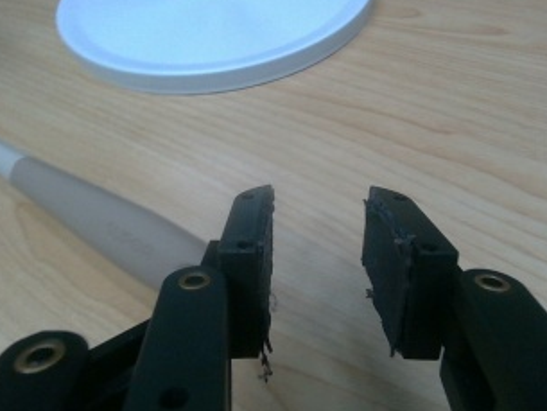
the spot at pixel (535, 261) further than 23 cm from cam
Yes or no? No.
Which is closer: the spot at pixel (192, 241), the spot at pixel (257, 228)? spot at pixel (257, 228)
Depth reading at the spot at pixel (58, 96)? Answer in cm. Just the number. 21.8
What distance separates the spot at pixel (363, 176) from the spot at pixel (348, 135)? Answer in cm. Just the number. 2.5
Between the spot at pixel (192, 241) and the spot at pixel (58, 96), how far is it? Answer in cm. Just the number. 14.7
